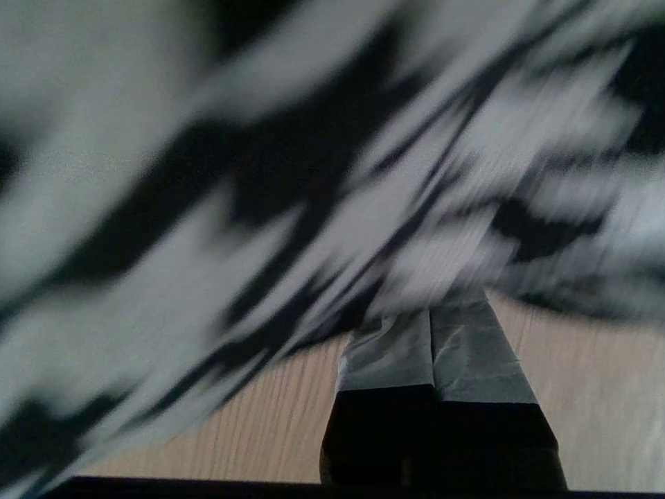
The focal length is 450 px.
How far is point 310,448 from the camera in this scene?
31.8 centimetres

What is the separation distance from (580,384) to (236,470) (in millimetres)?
291

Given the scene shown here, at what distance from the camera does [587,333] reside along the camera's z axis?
360 mm

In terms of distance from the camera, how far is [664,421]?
419mm

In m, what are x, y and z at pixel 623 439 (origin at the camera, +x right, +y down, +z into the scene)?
(0.286, 0.187, 0.416)

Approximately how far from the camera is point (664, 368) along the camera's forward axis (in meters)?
0.392

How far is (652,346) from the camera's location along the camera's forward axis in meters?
0.380

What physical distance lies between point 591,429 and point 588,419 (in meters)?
0.015

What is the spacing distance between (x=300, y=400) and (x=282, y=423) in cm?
2.1

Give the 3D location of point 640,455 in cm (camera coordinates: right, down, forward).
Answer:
(31.3, 21.1, 42.9)

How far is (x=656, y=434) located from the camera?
42.3 centimetres

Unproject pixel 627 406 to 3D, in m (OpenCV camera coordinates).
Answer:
(0.278, 0.148, 0.400)

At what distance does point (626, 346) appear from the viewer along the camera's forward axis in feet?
1.227

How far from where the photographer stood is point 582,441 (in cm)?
40.2

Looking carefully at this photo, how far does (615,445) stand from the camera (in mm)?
416
